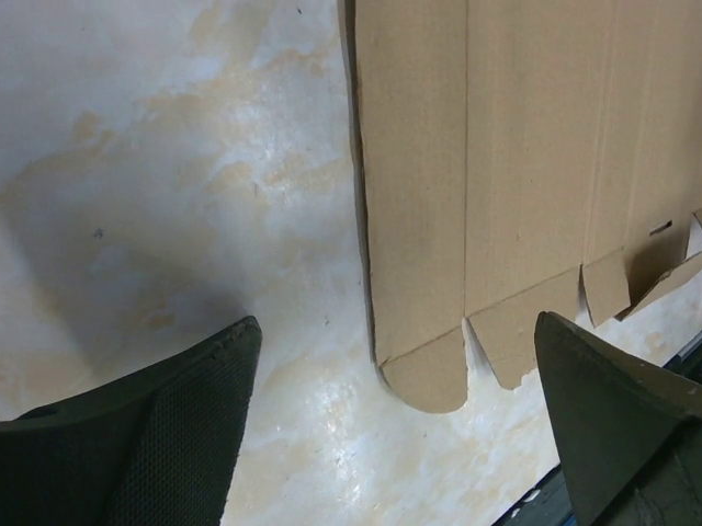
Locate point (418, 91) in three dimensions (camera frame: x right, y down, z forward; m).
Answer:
(0.024, -0.061, 0.166)

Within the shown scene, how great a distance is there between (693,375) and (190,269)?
1.527ft

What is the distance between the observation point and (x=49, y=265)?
122mm

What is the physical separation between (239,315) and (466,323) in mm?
110

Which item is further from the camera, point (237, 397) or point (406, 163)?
point (406, 163)

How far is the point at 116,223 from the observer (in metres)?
0.13

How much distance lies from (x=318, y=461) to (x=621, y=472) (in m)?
0.13

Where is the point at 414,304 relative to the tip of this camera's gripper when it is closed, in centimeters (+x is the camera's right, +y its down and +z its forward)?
(1.1, -0.2, 4.6)

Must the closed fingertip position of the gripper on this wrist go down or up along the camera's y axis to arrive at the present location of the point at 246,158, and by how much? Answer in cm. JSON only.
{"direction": "up", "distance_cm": 4.9}

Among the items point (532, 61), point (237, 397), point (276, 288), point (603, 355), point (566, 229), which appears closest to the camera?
point (603, 355)

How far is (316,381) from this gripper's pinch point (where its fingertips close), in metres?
0.05

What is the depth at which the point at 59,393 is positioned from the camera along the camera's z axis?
13.2 cm

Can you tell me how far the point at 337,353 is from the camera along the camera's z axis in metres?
0.18

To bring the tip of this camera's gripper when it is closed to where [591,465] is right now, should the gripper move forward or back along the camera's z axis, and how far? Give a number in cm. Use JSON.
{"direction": "back", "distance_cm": 5.1}

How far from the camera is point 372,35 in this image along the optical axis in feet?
0.49

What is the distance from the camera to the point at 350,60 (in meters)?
0.15

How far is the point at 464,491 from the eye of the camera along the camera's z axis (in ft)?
0.84

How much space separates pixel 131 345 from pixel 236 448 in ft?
0.14

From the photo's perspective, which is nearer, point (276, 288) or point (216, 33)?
point (216, 33)

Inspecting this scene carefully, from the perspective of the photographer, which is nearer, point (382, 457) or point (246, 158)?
point (246, 158)

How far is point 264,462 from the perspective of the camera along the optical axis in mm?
175

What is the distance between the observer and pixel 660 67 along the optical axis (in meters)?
0.25

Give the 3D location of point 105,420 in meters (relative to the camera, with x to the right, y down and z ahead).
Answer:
(-0.035, 0.023, 0.072)

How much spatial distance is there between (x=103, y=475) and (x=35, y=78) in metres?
0.09

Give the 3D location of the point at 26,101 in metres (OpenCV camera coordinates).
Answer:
(-0.071, -0.036, 0.111)

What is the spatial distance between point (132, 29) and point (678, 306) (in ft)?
1.35

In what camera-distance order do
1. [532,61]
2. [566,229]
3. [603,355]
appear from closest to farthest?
[603,355] → [532,61] → [566,229]
